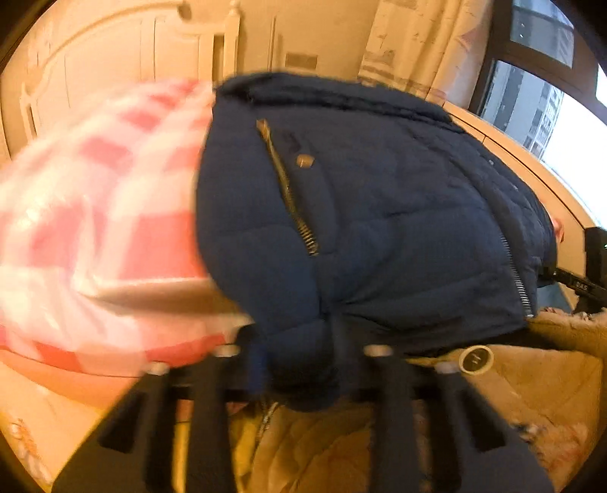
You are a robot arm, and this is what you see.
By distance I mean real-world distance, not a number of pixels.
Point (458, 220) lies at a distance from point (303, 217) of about 0.11 metres.
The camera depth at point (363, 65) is 0.81 metres.
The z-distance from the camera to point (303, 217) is 0.13 metres.
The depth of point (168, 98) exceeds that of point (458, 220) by 0.17 metres.
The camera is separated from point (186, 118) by 0.26 metres.
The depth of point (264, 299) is 0.09 metres.
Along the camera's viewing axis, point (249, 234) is 0.11 metres out.
